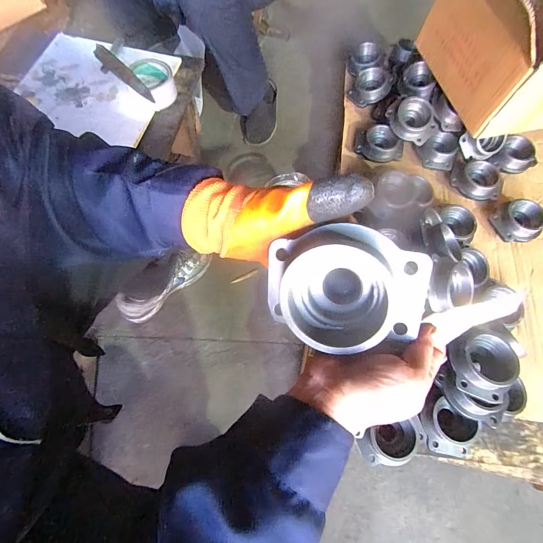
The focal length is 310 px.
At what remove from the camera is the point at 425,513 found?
65.1 cm

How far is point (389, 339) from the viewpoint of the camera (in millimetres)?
243

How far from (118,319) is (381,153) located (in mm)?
799

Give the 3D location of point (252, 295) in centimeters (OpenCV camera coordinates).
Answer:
(-4.9, 6.4, 80.6)

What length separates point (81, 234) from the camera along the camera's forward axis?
299mm

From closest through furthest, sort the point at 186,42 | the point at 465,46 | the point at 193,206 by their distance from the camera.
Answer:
the point at 193,206
the point at 465,46
the point at 186,42

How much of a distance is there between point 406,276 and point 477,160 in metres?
0.773

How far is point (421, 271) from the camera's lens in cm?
22.3

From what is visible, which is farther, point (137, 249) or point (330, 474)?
point (137, 249)

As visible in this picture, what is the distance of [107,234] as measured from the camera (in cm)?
28.8

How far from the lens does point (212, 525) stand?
0.183m

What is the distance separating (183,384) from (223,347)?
0.125 meters

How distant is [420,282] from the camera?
0.226 m

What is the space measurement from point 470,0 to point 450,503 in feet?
3.533

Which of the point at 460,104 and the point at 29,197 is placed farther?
the point at 460,104

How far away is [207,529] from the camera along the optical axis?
0.182 meters

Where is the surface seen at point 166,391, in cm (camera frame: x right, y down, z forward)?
(-24.8, 28.4, 72.6)

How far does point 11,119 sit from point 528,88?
808 millimetres

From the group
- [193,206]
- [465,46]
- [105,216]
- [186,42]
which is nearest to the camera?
[193,206]

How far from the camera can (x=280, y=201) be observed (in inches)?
8.96

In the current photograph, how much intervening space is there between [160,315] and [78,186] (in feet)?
1.850

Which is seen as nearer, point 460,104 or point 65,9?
point 460,104

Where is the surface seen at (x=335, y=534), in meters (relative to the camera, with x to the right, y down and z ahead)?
(0.138, 0.563, 0.647)
